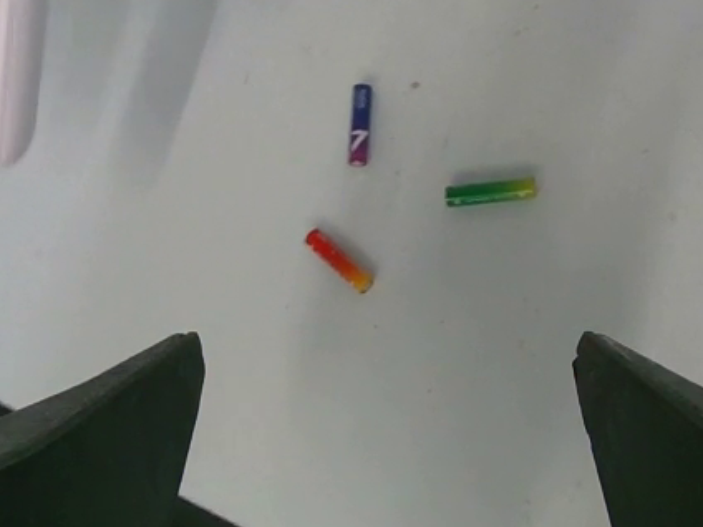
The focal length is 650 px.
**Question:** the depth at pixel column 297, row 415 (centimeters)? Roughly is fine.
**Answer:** ~33 cm

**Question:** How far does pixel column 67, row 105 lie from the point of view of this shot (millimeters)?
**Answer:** ~438 mm

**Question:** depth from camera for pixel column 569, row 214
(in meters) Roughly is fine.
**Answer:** ~0.30 m

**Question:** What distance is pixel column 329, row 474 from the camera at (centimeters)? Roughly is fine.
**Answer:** ~32 cm

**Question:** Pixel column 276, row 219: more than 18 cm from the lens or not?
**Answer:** yep

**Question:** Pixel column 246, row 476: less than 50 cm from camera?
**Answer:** yep

